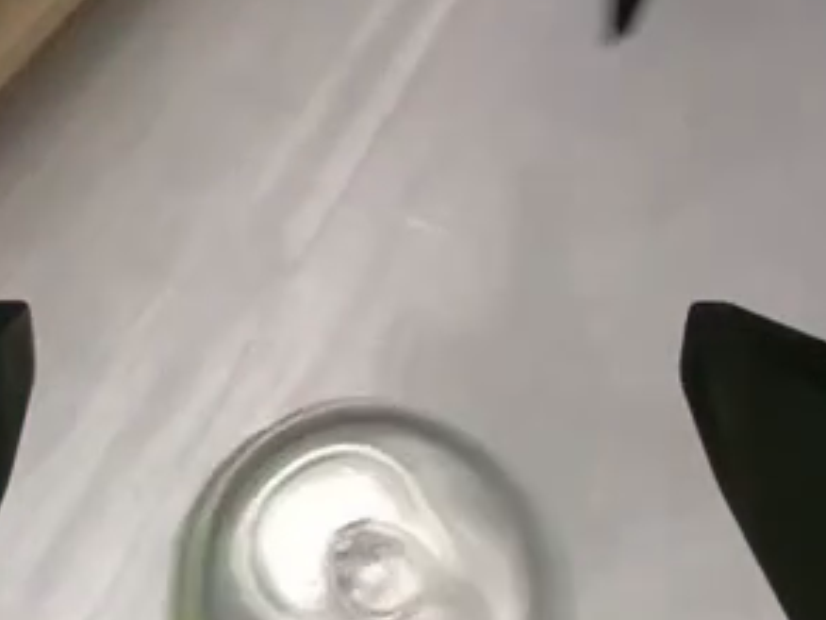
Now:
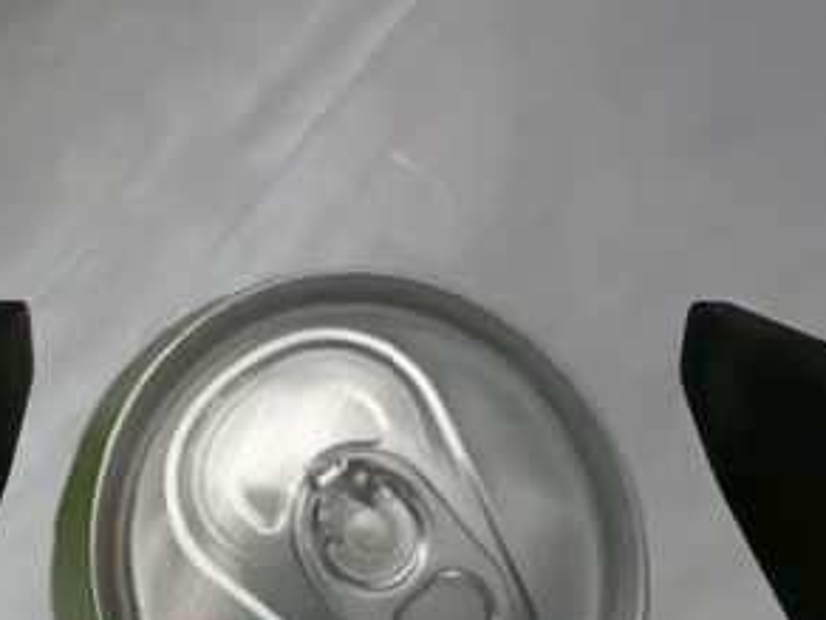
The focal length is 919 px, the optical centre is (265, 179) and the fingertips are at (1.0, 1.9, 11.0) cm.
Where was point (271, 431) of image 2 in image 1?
[296, 512]
